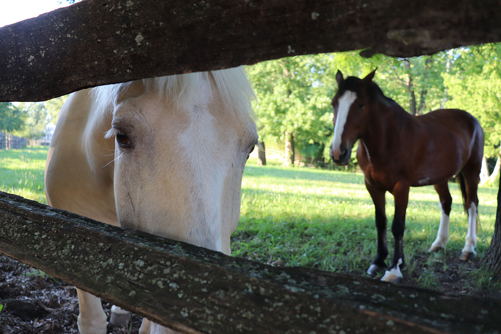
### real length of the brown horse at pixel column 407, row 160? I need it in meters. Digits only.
2.15

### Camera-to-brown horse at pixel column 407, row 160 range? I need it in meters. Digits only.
3.56

